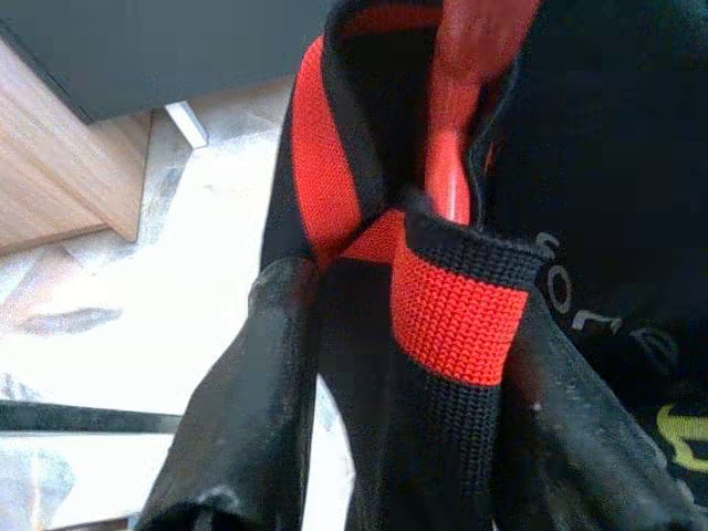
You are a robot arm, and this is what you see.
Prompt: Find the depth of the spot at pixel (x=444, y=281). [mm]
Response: roughly 58 mm

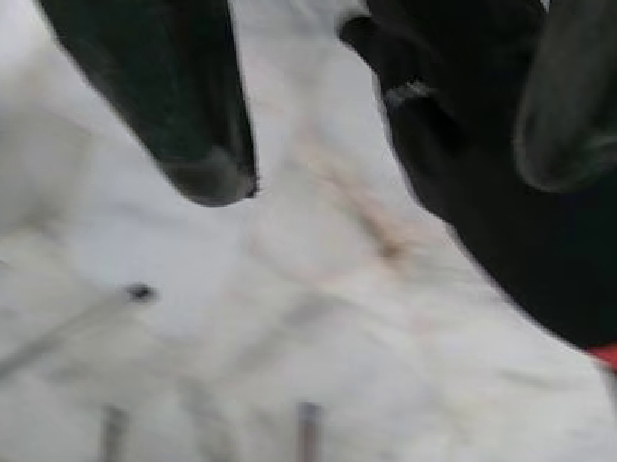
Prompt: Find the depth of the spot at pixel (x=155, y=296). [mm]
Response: roughly 1038 mm

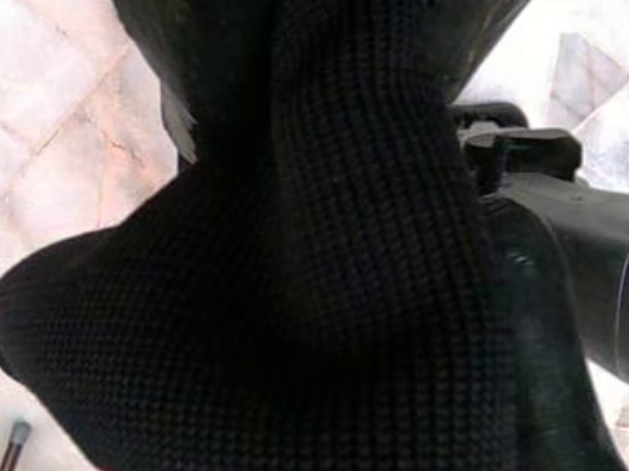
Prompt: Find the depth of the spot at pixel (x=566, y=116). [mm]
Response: roughly 787 mm

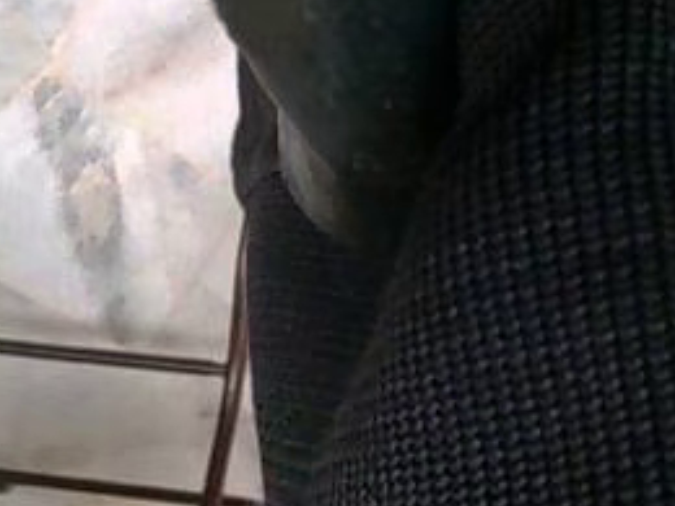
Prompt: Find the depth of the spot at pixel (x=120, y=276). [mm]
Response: roughly 1235 mm

